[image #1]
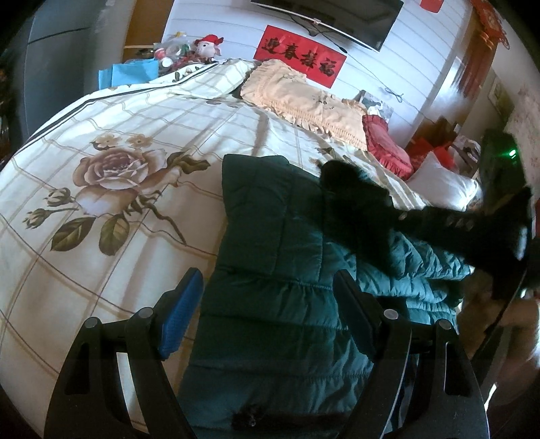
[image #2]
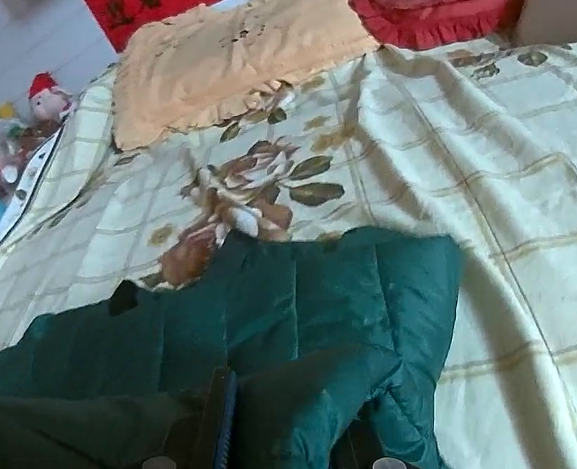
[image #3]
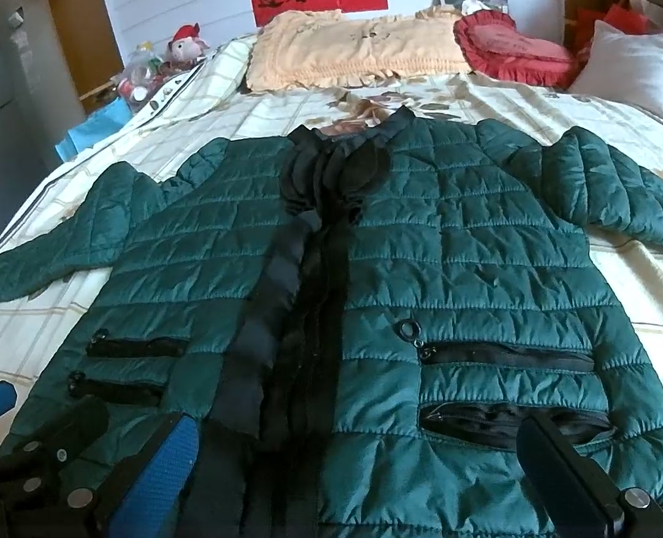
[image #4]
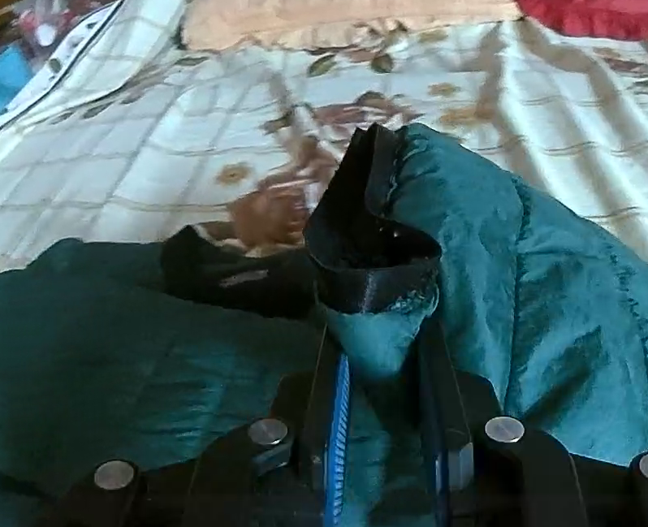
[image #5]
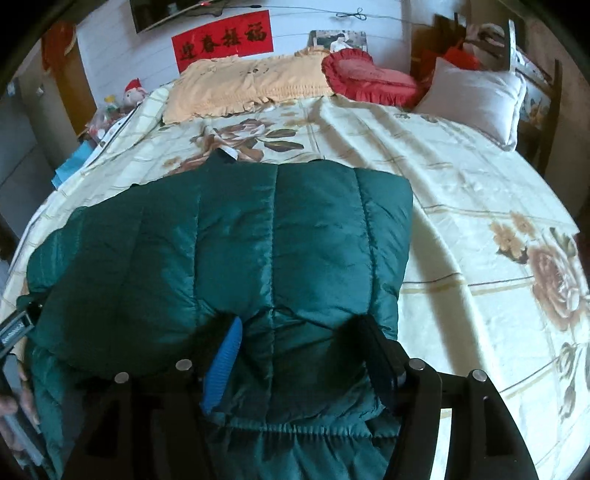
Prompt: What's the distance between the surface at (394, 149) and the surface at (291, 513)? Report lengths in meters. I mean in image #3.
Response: Approximately 0.389m.

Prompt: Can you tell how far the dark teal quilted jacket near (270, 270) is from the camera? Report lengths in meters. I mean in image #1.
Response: Looks like 0.189m.

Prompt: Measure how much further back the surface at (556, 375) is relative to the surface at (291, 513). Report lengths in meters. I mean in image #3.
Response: 0.031m, approximately.

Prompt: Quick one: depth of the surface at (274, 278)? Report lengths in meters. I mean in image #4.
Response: Approximately 0.350m.

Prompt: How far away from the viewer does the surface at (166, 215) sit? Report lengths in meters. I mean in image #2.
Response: 0.587m or so.

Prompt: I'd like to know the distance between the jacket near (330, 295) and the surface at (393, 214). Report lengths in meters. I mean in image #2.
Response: Somewhere around 0.152m.

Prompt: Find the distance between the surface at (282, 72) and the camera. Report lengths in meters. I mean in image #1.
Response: Close to 0.852m.

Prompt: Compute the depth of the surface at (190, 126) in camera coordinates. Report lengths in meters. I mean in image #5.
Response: Somewhere near 0.473m.

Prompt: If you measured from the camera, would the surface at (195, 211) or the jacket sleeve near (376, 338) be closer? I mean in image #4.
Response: The jacket sleeve near (376, 338) is closer to the camera.

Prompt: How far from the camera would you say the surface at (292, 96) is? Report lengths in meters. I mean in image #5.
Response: It's about 0.627m away.

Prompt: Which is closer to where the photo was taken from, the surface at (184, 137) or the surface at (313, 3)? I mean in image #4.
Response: The nearer one is the surface at (184, 137).

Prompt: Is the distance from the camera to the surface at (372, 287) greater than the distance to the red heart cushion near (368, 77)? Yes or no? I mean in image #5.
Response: No.

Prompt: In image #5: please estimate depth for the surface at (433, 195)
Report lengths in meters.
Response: Looks like 0.219m.

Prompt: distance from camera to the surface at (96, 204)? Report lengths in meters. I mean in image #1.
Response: Close to 0.203m.

